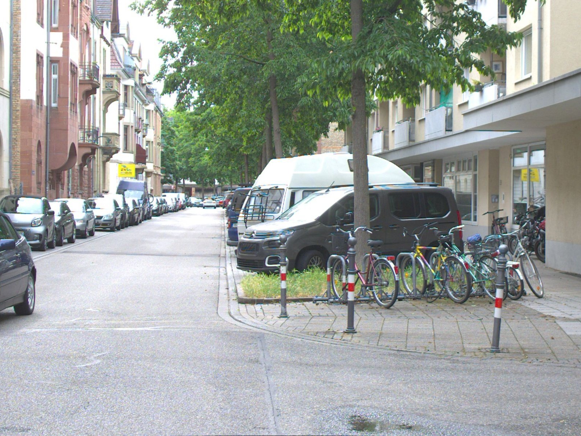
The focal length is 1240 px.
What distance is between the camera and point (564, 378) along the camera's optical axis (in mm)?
10800

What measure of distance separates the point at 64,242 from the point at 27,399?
1121 inches

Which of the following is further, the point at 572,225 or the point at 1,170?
the point at 1,170

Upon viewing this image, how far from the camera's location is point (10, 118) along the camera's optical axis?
149ft

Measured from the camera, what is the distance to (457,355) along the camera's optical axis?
12.2m

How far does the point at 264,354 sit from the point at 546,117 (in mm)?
13929

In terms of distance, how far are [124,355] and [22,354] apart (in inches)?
40.9

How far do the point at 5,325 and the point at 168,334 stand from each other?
2.23 metres

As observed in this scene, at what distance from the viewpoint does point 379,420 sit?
8.12 meters

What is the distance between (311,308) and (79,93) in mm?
42580

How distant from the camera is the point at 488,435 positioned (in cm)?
776

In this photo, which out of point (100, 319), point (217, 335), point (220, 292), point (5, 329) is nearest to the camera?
point (217, 335)

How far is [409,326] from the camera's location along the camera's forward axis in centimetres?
1446

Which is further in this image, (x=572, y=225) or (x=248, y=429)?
(x=572, y=225)

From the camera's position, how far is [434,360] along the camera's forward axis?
1170cm

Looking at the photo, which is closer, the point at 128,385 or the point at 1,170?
the point at 128,385

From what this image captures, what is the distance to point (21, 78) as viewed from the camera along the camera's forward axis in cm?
4727

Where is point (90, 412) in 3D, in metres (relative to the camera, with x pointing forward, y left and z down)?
(8.30, 1.33, 1.29)

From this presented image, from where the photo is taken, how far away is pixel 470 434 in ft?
25.7

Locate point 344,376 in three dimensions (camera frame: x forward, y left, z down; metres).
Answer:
(10.32, -0.45, 1.30)

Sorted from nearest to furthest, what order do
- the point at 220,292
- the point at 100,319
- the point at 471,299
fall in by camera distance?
1. the point at 100,319
2. the point at 471,299
3. the point at 220,292

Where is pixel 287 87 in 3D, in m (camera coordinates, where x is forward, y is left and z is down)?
(42.42, 0.11, -4.43)

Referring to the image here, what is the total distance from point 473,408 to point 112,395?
8.46 ft
